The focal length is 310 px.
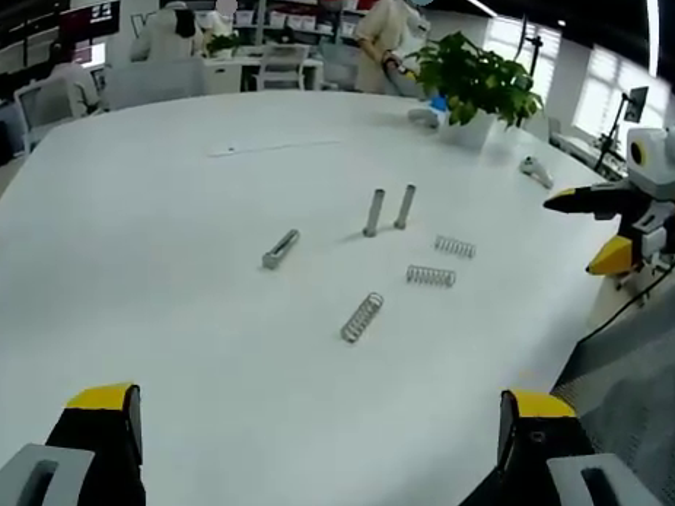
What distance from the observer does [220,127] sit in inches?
24.94

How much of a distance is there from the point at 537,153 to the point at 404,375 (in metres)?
1.273

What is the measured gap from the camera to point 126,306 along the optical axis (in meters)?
0.226

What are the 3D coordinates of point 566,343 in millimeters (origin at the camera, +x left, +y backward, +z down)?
(-260, -267, 102)

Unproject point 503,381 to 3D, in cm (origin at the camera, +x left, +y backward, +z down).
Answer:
(-14.8, -22.7, 11.3)

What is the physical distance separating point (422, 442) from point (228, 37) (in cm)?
405.5

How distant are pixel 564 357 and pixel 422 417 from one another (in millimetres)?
191

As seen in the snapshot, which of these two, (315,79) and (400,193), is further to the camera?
(315,79)

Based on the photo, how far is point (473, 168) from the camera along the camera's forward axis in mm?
670

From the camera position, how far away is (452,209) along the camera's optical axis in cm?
46.6

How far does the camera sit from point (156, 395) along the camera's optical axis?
174 millimetres

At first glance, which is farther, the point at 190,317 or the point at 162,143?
the point at 162,143

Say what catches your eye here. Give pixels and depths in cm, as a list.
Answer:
- potted plant [474, 79]: 67.0 cm

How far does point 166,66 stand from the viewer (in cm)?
97.7

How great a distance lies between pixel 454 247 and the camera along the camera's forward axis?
36.8cm

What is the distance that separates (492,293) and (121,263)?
0.406 meters

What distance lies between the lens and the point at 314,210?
39.5cm
